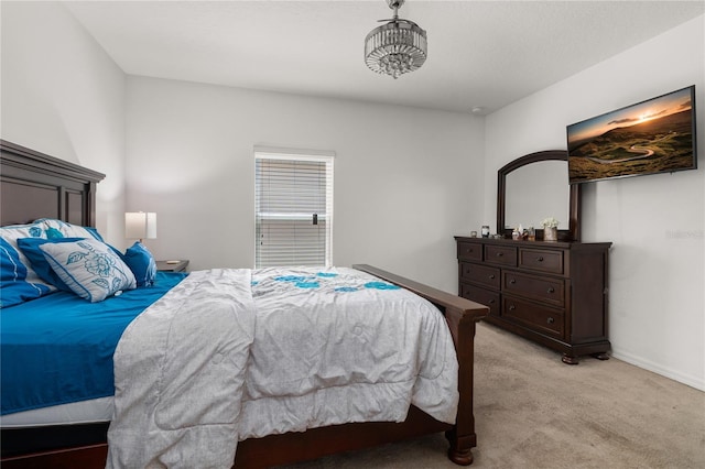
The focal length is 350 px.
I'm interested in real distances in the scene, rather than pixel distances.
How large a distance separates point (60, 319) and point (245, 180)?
109 inches

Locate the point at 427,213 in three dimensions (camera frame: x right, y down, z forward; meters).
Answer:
(0.99, -0.28, 4.58)

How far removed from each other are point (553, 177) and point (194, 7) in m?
3.63

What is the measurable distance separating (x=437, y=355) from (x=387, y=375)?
26 cm

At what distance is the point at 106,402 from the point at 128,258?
3.69 ft

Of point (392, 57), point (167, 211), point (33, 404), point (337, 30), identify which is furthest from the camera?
point (167, 211)

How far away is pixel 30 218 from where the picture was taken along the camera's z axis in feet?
6.76

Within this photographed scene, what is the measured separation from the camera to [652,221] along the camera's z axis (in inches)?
111

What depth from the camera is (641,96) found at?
9.58 ft

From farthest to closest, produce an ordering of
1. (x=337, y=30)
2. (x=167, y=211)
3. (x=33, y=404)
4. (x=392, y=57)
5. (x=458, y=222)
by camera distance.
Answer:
1. (x=458, y=222)
2. (x=167, y=211)
3. (x=337, y=30)
4. (x=392, y=57)
5. (x=33, y=404)

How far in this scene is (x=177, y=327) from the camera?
133 cm

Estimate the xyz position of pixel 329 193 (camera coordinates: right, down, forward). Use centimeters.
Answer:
(-28, -50, 425)

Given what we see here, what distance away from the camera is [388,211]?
4.42 metres

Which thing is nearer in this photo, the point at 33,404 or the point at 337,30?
the point at 33,404

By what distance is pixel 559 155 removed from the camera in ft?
11.8

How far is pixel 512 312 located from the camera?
357cm

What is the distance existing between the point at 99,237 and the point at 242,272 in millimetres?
988

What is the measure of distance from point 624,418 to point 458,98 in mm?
3455

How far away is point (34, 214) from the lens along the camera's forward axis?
2102mm

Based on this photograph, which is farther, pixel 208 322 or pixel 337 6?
pixel 337 6

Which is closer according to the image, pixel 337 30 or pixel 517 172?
pixel 337 30

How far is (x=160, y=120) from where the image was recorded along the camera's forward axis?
366 centimetres

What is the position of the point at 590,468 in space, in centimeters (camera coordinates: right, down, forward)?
(111, 109, 162)
